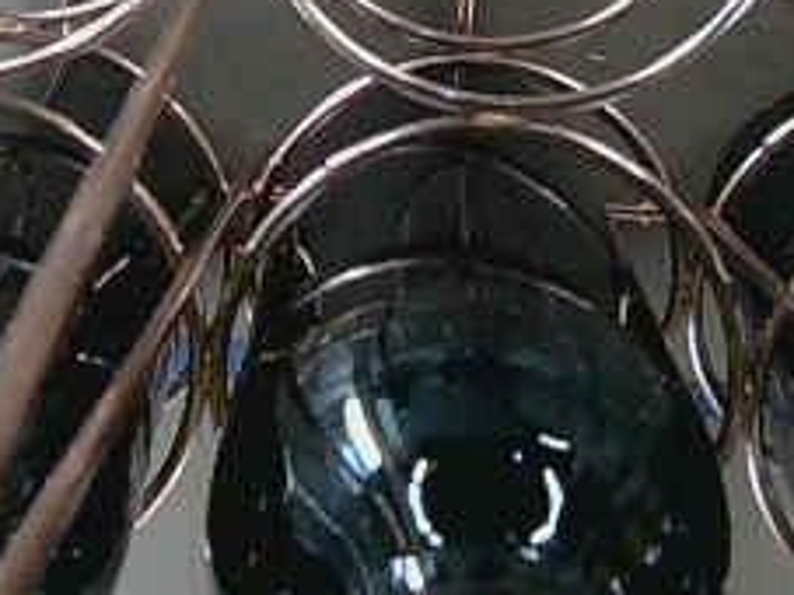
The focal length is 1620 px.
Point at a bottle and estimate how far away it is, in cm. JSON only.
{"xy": [470, 533], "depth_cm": 18.8}
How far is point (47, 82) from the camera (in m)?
0.295
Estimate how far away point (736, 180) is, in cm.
32.6
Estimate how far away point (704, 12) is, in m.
0.359
